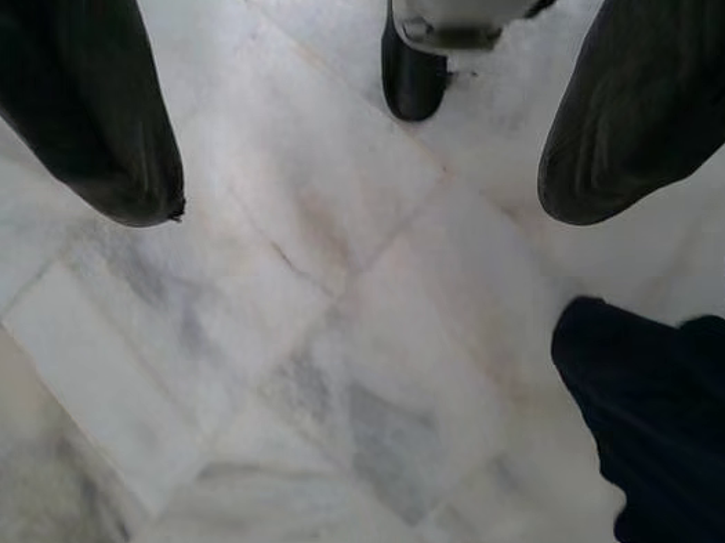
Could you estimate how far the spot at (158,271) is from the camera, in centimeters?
65.1 cm
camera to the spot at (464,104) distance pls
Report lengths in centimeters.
61.3 cm
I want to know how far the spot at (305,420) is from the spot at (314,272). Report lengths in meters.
0.181 m
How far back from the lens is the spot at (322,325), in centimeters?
65.6 cm
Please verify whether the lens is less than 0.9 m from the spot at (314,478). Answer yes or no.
yes
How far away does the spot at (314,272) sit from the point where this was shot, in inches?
25.5 in
